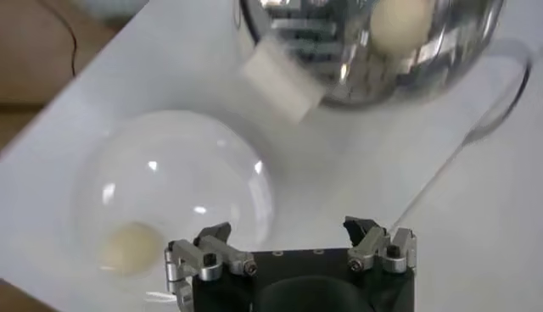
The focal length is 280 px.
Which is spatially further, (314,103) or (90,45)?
(90,45)

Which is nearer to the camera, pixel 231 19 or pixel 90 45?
pixel 231 19

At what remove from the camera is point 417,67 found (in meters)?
0.355

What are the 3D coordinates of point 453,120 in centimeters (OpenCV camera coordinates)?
(37.0, -8.3, 57.1)

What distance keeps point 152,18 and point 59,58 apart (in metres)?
0.891

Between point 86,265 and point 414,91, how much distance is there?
1.846 ft

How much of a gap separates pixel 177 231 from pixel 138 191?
93 millimetres

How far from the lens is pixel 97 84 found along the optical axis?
0.418m

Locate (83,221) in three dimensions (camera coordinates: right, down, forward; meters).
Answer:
(-0.302, 0.096, 0.438)

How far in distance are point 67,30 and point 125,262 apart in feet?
3.378

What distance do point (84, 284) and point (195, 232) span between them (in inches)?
7.79

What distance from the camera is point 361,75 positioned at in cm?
35.6

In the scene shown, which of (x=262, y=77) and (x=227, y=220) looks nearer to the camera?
(x=262, y=77)

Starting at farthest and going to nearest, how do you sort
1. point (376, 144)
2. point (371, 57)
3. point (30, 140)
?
point (376, 144) → point (30, 140) → point (371, 57)

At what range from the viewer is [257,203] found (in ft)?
1.631

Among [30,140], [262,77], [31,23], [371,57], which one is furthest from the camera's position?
[31,23]

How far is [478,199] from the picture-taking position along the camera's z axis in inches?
22.63

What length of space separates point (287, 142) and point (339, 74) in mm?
186

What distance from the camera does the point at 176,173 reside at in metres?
0.463

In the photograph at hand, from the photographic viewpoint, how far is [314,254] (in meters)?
0.160

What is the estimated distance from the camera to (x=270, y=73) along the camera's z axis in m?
0.292

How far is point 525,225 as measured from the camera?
0.614 meters

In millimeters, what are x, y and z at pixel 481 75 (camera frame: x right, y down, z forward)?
(424, -176, 564)
